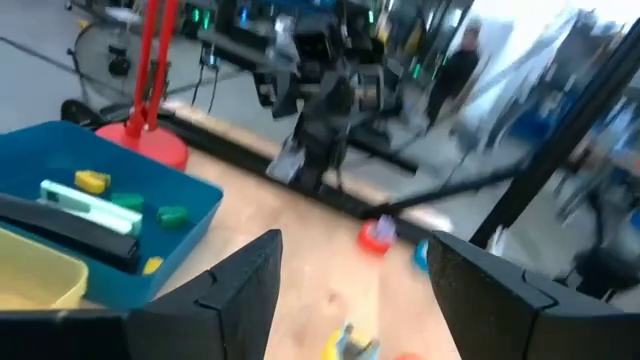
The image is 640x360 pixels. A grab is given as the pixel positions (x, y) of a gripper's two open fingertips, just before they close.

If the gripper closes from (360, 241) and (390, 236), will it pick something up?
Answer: Yes

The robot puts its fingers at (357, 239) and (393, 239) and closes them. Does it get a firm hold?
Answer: Yes

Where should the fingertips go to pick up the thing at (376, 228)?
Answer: [[356, 226], [394, 250]]

